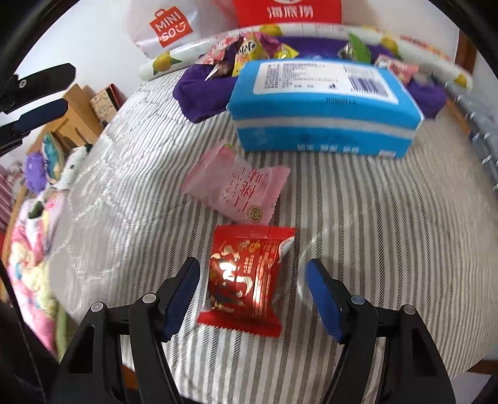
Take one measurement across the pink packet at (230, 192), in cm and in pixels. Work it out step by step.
True span: about 4.0 cm
Edge pixels: (222, 213), (243, 159)
Span in pixels = sqrt((243 - 222)^2 + (213 - 159)^2) = 58 px
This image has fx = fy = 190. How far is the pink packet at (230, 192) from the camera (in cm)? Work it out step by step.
Depth = focal length * true span / span in pixels = 190 * 4.0 / 58 = 13.1 cm
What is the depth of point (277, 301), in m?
0.11
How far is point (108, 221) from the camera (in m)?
0.17
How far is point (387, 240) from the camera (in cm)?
11.3
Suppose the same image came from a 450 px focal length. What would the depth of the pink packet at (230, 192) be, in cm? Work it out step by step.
Depth = focal length * true span / span in pixels = 450 * 4.0 / 58 = 31.0 cm
